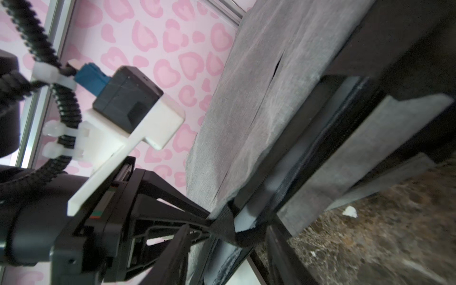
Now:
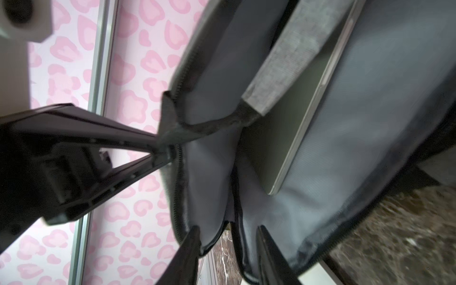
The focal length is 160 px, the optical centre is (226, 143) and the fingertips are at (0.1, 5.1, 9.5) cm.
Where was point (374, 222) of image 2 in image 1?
[293, 238]
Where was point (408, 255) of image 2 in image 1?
[310, 264]
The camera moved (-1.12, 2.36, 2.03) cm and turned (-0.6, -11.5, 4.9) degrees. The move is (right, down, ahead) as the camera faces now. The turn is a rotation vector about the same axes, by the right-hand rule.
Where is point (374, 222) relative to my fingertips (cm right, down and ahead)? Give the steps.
In image 1: (293, 238)
Lens distortion: small
With the camera's turn undone = (293, 238) rotated by (0.6, 11.5, -4.9) degrees = (343, 239)
Parallax in x = 343 - 374 = -31 px
Pixels from centre = 343 - 226 = 117 px
Depth = (focal length × move right - pixels from centre × move ahead) / parallax = (160 × (-1.12) - 117 × 2.03) / (-31) = (-179.2 - 237.51) / (-31) = -416.71 / (-31) = 13.4 cm
Right of the camera ≈ 12.5 cm
Down from the camera ≈ 6.3 cm
Offset = (right, down, depth) - fingertips = (12.5, 6.3, 13.4) - (0.1, 5.1, 9.5) = (12.4, 1.2, 3.9) cm
Between the fingers? no
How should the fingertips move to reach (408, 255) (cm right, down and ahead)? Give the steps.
In image 1: (310, 264)
Lens distortion: small
With the camera's turn undone = (310, 264) rotated by (0.6, 11.5, -4.9) degrees = (368, 269)
Parallax in x = 368 - 408 = -40 px
Pixels from centre = 368 - 226 = 142 px
Depth = (focal length × move right - pixels from centre × move ahead) / parallax = (160 × (-1.12) - 142 × 2.03) / (-40) = (-179.2 - 288.26) / (-40) = -467.46 / (-40) = 11.7 cm
Right of the camera ≈ 13.4 cm
Down from the camera ≈ 7.7 cm
Offset = (right, down, depth) - fingertips = (13.4, 7.7, 11.7) - (0.1, 5.1, 9.5) = (13.3, 2.6, 2.2) cm
Between the fingers? no
